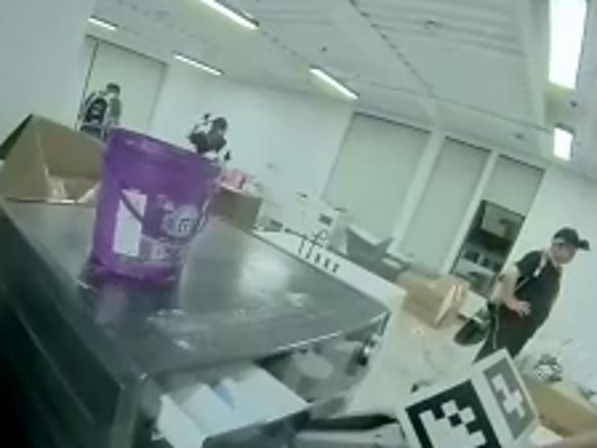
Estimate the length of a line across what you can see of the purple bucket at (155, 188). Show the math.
True size ≈ 13.5 cm
Opposite edges: (100, 195), (199, 228)
Size in pixels = sqrt((199 - 100)^2 + (228 - 195)^2) = 104 px
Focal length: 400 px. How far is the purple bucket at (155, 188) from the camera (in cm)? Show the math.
Depth = focal length * true size / size in pixels = 400 * 13.5 / 104 = 51.9 cm
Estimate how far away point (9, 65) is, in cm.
124.8
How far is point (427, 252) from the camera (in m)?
4.96
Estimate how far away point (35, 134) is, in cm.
108.8
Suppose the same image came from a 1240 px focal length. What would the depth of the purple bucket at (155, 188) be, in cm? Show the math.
Depth = focal length * true size / size in pixels = 1240 * 13.5 / 104 = 161.0 cm
